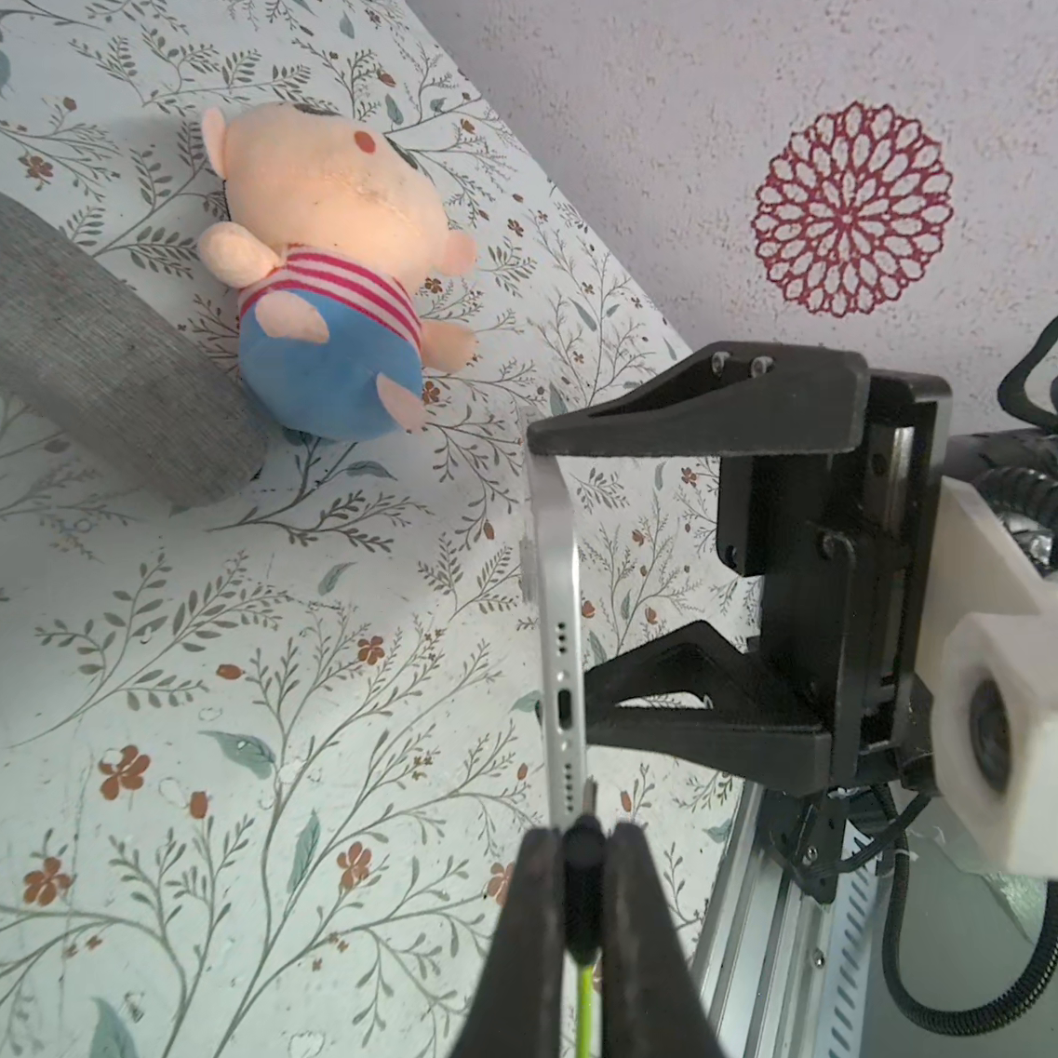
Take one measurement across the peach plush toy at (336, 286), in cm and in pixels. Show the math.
Real size ≈ 15.9 cm
Edges: (336, 116), (336, 437)
Apparent size = 437 - 116 = 321 px
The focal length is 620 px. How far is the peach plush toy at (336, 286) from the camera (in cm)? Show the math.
Depth = focal length × real size / apparent size = 620 × 15.9 / 321 = 30.7 cm
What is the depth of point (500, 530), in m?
0.37
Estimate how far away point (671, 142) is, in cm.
61.2
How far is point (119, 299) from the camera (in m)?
0.28
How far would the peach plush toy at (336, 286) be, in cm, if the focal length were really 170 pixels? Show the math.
Depth = focal length × real size / apparent size = 170 × 15.9 / 321 = 8.4 cm
